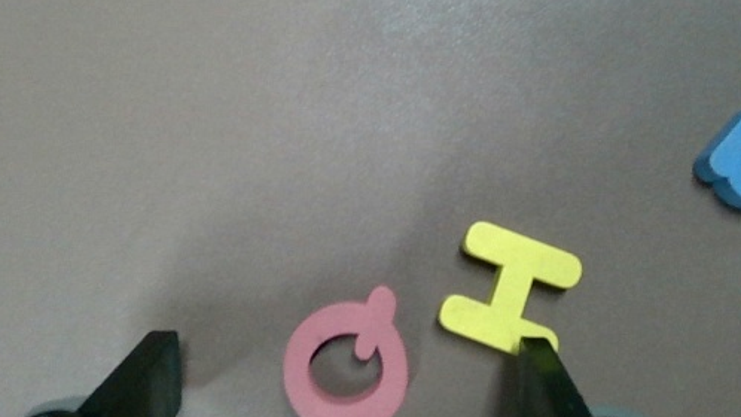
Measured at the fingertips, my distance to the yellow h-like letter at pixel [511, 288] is 5.2 cm.
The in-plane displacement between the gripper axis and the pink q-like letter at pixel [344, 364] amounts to 0.1 cm to the left and 0.5 cm up.
